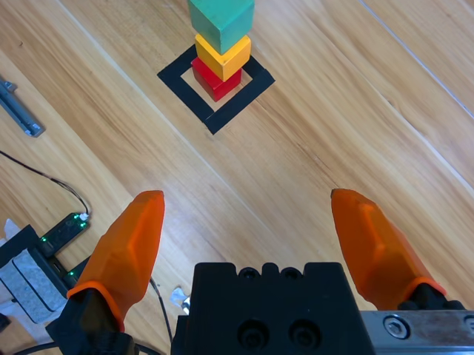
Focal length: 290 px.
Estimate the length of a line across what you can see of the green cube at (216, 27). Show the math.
Actual size: about 5.2 cm
Endpoints: (193, 27), (251, 27)
Size in the image = 251 - 193 = 58 px
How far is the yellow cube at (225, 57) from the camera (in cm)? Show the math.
Actual size: about 5.3 cm
Endpoints: (198, 57), (249, 58)
Size in the image = sqrt((249 - 198)^2 + (58 - 57)^2) = 51 px
Depth = focal length * actual size / size in the image = 290 * 5.3 / 51 = 30.1 cm
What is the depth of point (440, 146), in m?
0.356
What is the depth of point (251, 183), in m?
0.345
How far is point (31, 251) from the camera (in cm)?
31.2
